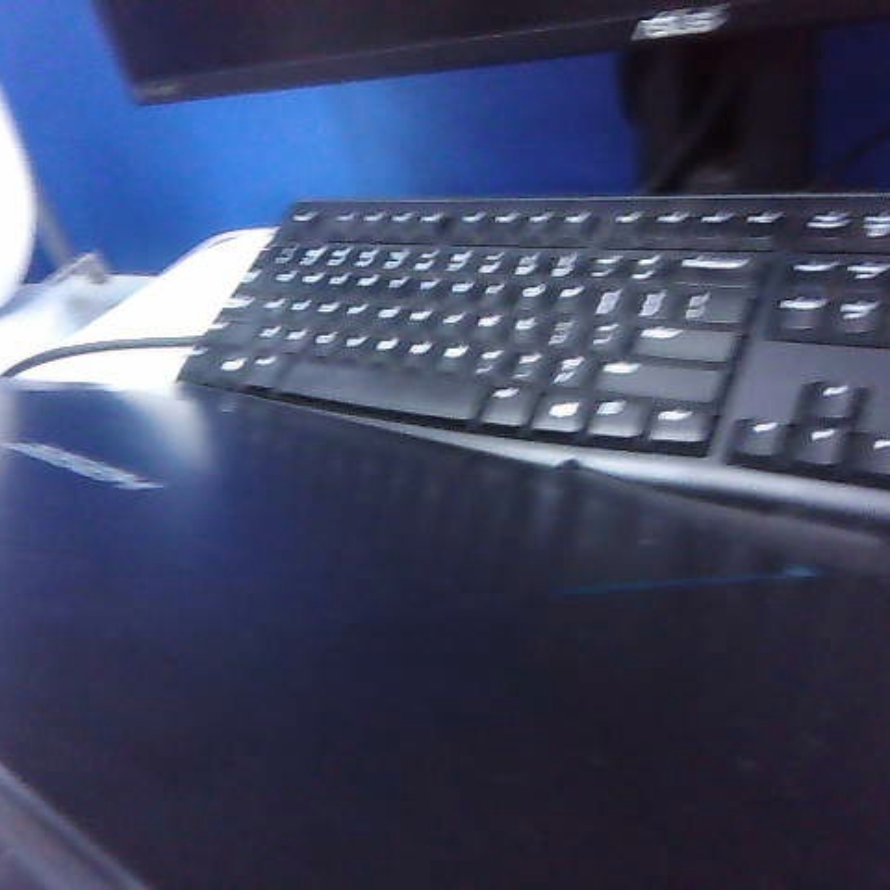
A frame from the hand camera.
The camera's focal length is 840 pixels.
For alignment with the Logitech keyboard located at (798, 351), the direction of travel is right.
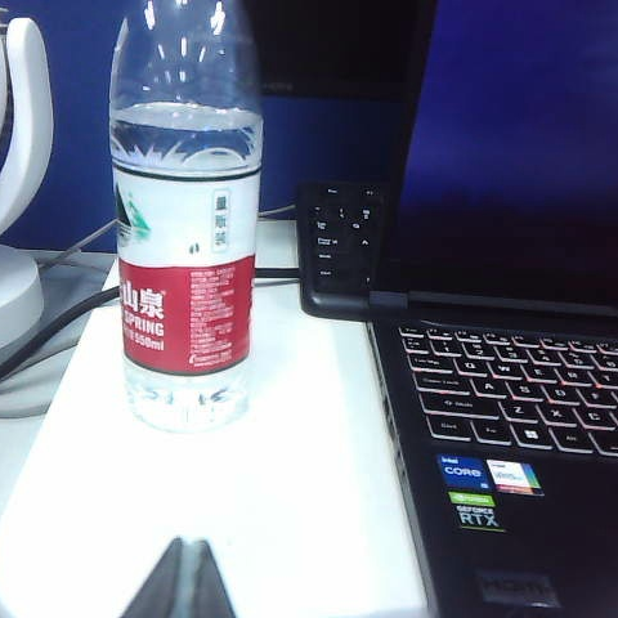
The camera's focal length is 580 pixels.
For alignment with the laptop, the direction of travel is right.
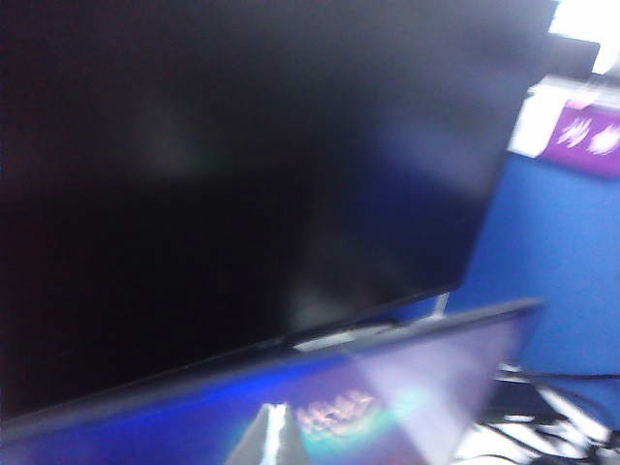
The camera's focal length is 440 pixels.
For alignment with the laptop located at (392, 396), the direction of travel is right.
